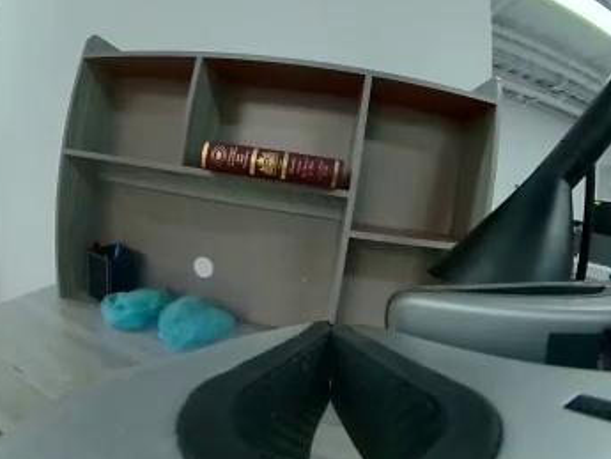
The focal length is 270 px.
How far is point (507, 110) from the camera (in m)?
3.014
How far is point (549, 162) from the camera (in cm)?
23.3
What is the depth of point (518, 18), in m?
1.915
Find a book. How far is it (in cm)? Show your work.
Position in the image: (273, 163)
Edges: (201, 154), (346, 176)
Apparent span = √((346 - 201)² + (176 - 154)²) = 147 px
Actual span ≈ 22.5 cm
Distance from the camera = focal length · actual span / apparent span = 270 · 22.5 / 147 = 41.3 cm
